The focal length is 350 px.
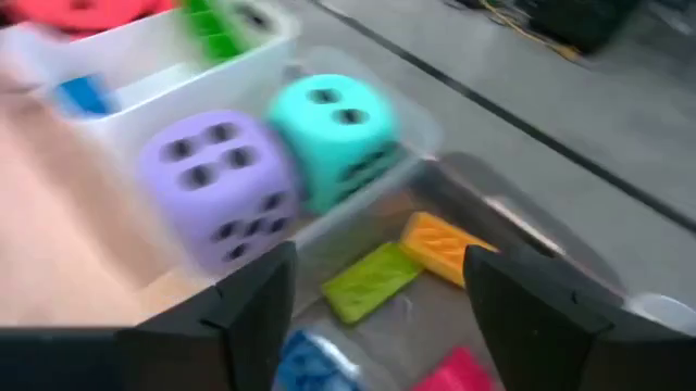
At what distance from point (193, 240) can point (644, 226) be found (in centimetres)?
183.5

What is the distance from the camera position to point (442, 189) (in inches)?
10.58

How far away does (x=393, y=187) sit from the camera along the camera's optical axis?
22.6 centimetres

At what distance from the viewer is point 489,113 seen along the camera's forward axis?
179.5 centimetres

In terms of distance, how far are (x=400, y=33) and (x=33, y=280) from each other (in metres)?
2.27

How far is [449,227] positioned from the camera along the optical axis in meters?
0.27

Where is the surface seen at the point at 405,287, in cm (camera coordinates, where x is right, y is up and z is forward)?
(4.3, -6.8, 26.7)

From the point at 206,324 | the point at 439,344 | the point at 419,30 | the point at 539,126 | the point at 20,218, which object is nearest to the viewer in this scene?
the point at 206,324

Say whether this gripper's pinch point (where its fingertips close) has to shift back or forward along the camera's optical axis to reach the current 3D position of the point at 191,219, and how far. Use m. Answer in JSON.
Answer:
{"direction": "forward", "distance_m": 0.089}

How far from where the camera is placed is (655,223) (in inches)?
58.28

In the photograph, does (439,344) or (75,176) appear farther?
(75,176)

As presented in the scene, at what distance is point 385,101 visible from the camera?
0.27 metres

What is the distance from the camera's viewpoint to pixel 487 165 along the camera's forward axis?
0.798 feet

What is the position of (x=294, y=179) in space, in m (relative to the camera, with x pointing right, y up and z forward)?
(-0.036, 0.011, 0.234)

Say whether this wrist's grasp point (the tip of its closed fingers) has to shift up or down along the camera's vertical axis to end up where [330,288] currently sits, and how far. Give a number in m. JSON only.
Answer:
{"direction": "down", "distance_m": 0.046}

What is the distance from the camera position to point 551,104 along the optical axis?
1.90 metres

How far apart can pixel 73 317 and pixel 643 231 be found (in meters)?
1.85

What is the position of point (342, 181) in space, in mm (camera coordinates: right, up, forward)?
(-5, 10, 249)

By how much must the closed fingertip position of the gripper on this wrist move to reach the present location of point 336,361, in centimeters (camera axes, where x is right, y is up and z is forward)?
(-1.8, -7.9, 10.0)

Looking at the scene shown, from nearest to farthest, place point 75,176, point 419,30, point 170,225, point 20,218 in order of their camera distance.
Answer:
1. point 170,225
2. point 20,218
3. point 75,176
4. point 419,30

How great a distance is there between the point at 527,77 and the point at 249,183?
2225 mm

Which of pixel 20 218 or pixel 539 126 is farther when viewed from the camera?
pixel 539 126

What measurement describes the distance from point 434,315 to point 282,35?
0.26 metres

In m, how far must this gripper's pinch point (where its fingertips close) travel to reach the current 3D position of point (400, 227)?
0.17

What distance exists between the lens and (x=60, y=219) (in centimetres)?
27.0
